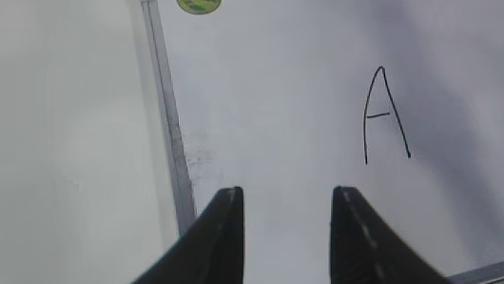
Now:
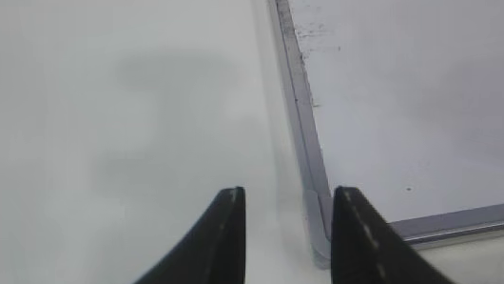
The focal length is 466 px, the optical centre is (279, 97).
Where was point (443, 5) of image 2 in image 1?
[303, 135]
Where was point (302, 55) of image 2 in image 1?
[191, 182]
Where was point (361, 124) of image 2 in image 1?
hidden
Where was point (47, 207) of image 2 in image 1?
out of view
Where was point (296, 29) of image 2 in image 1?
[186, 156]
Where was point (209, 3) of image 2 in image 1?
[109, 127]
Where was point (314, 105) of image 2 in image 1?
hidden
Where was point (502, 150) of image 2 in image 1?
hidden
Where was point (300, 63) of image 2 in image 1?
[189, 190]
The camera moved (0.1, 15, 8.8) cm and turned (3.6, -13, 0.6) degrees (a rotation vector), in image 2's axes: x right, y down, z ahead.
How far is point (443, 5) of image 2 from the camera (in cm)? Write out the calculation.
In image 1: (303, 135)
Lens distortion: small
Corrected for the turn = (303, 135) rotated by (-3.6, 13, -0.6) degrees = (413, 166)
Parallax in y = 166 - 5 = 161 px
Pixels from centre = 166 - 97 = 69 px
Depth = (focal length × move down - pixels from centre × move ahead) / parallax = (466 × 15 - 69 × 8.8) / 161 = (6990 - 607.2) / 161 = 6382.8 / 161 = 39.6 cm
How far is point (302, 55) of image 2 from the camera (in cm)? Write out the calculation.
In image 1: (191, 182)
Lens distortion: small
Corrected for the turn = (191, 182) rotated by (-3.6, 13, -0.6) degrees = (298, 211)
Parallax in y = 211 - 55 = 156 px
Pixels from centre = 211 - 97 = 114 px
Depth = (focal length × move down - pixels from centre × move ahead) / parallax = (466 × 15 - 114 × 8.8) / 156 = (6990 - 1003.2) / 156 = 5986.8 / 156 = 38.4 cm
